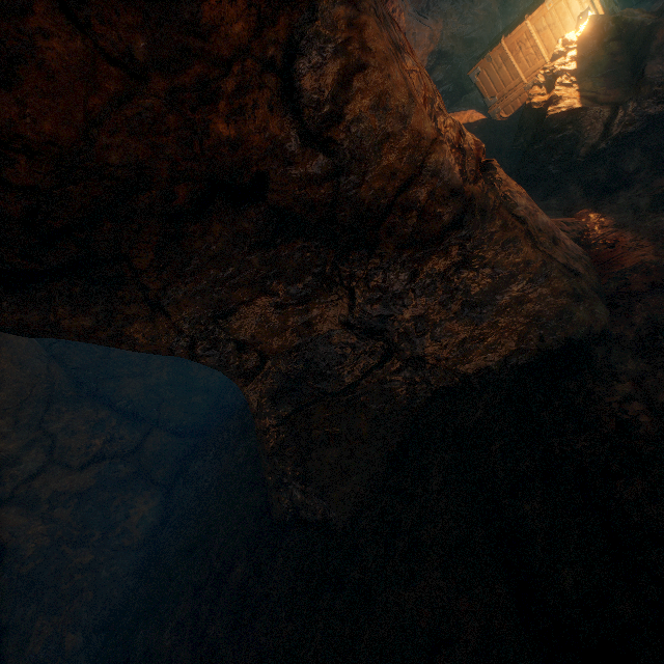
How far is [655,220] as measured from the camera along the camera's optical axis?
9.85 ft

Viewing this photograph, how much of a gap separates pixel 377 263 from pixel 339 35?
1636 mm

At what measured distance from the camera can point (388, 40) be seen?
7.48ft

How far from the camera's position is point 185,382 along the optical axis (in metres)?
10.4

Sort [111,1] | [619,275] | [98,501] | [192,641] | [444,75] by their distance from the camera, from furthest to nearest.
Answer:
1. [444,75]
2. [98,501]
3. [192,641]
4. [619,275]
5. [111,1]

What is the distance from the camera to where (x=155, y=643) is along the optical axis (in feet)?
13.3

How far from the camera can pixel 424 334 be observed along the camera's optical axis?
316cm

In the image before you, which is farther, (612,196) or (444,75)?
(444,75)

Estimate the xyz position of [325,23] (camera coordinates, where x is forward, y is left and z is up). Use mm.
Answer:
(2061, 42, 1916)

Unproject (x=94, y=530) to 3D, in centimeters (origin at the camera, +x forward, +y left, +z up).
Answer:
(629, 449, -376)

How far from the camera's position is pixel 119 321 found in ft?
10.2

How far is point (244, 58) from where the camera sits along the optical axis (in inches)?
76.0

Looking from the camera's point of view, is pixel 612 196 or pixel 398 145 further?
pixel 612 196

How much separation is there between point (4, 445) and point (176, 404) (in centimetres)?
354

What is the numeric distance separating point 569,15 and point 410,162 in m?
6.40

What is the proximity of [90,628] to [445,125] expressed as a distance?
805cm

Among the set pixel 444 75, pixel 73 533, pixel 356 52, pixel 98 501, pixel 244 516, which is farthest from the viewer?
pixel 444 75

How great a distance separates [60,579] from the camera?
533 cm

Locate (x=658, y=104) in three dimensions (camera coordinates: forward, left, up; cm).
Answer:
(419, -412, 287)

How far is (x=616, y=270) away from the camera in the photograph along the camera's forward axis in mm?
2904

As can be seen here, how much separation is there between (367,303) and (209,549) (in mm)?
4187

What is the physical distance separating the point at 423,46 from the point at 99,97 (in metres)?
9.13

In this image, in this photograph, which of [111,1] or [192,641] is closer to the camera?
[111,1]
